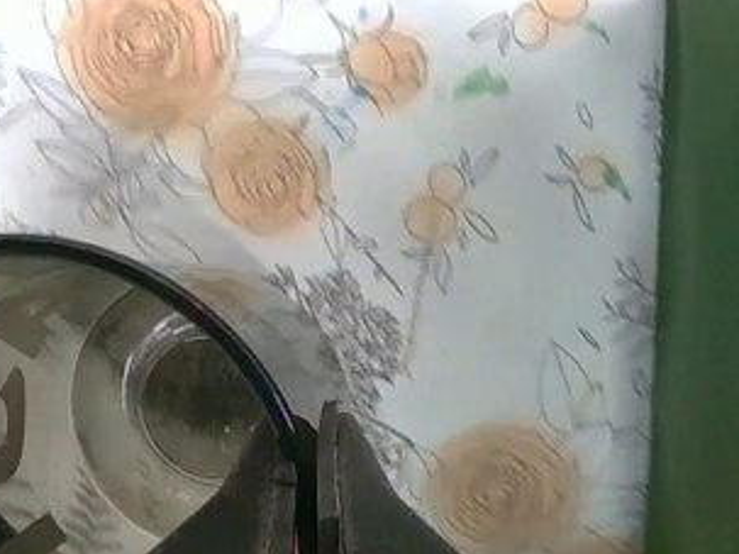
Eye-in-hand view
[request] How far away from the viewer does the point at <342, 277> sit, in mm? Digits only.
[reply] 243
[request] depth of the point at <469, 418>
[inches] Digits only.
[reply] 10.0
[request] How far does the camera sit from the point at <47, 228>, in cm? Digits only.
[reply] 23.5
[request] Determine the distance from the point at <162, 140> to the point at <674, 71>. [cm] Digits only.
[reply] 12.2
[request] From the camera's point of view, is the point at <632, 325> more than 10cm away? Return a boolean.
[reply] true
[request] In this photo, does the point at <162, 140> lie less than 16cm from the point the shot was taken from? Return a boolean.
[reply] false
